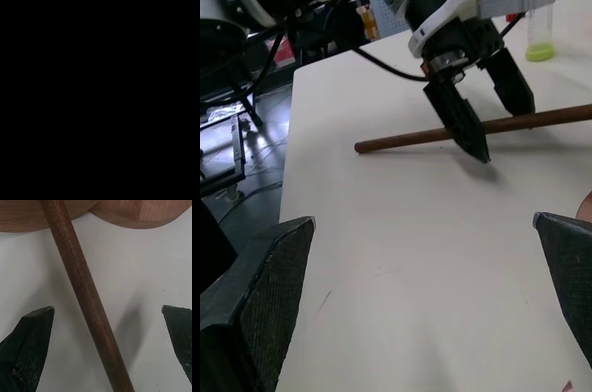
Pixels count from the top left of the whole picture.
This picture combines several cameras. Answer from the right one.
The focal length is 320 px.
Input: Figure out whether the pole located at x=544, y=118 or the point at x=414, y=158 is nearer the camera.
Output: The pole located at x=544, y=118
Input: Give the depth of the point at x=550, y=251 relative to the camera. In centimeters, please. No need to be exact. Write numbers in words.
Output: Nine centimetres
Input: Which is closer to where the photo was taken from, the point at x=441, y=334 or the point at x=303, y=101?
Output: The point at x=441, y=334
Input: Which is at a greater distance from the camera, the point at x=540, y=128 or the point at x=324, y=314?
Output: The point at x=540, y=128
